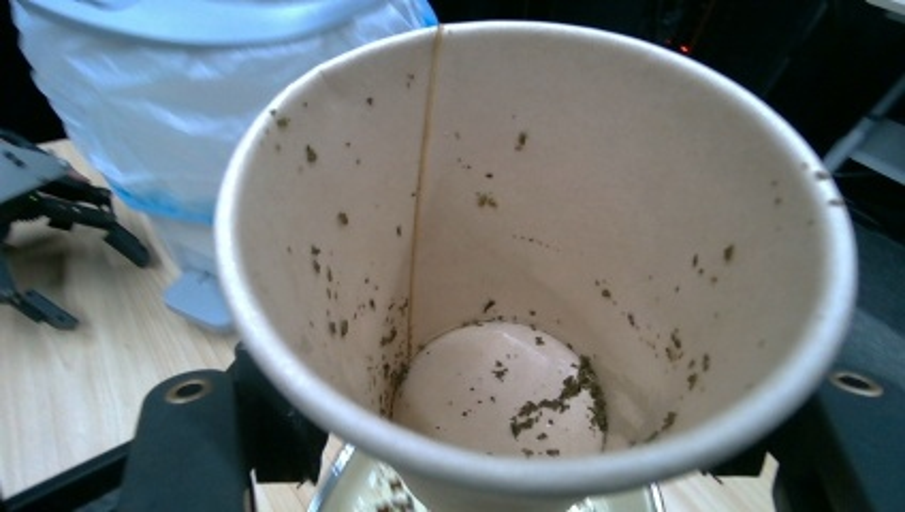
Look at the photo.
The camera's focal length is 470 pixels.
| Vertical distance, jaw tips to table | 25.4 centimeters |
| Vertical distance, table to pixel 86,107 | 19.9 centimeters |
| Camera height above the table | 33.7 centimeters |
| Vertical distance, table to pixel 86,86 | 21.3 centimeters |
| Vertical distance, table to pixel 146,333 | 0.0 centimeters |
